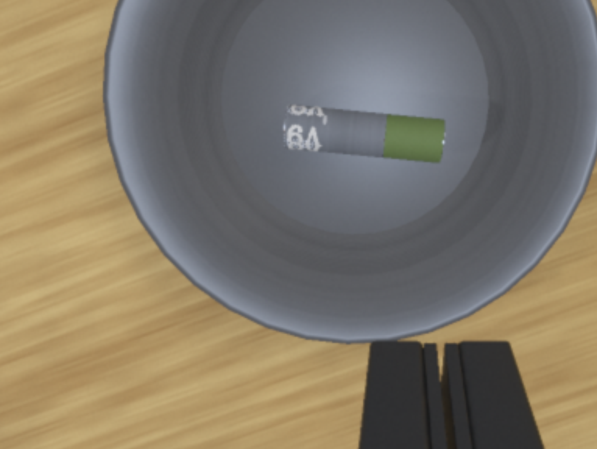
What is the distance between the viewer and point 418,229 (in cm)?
29.0

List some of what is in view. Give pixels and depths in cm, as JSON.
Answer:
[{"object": "battery", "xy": [363, 133], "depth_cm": 27.0}, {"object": "plate", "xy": [363, 28], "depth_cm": 28.1}]

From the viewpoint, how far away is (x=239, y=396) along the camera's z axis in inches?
12.54

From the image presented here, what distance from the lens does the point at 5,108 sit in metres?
0.311

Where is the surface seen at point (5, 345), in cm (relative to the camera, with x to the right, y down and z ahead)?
(-13.5, 5.6, 32.9)

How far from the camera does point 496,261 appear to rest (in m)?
0.274

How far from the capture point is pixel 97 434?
33.0 cm

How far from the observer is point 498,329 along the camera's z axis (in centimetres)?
29.8

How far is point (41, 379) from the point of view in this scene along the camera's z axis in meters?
0.329

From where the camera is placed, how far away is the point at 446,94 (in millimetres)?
281

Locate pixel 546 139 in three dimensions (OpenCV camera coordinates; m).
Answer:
(0.102, -0.035, 0.268)
